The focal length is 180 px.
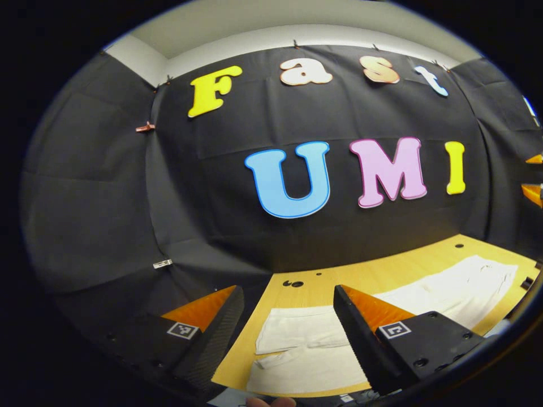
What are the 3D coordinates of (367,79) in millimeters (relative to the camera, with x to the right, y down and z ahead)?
(443, -694, 583)

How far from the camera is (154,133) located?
761 mm

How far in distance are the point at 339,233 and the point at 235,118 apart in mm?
751

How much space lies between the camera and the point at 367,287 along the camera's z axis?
22.58 inches

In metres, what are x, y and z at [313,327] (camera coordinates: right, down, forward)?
(0.118, 0.432, 0.420)

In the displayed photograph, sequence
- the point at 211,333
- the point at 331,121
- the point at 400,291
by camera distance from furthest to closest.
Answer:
the point at 331,121
the point at 400,291
the point at 211,333

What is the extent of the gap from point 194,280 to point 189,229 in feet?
0.907

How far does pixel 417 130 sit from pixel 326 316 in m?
0.981

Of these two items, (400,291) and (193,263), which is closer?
(400,291)

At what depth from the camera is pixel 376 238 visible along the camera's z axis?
730mm

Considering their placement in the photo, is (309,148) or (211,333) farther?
(309,148)

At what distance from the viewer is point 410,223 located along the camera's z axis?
2.246 ft

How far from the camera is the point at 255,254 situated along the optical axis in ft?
2.692

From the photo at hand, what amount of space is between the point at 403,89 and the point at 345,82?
1.072 ft

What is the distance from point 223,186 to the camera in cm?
76.1

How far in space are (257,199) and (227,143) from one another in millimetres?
308

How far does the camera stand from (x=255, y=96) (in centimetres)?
69.4

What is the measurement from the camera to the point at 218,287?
773mm

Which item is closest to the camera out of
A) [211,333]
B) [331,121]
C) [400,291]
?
[211,333]

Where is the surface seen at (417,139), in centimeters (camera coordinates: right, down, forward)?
(67.8, -35.2, 59.7)

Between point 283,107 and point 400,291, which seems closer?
point 400,291

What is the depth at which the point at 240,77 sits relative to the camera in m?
0.692

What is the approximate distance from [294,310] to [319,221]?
424 millimetres
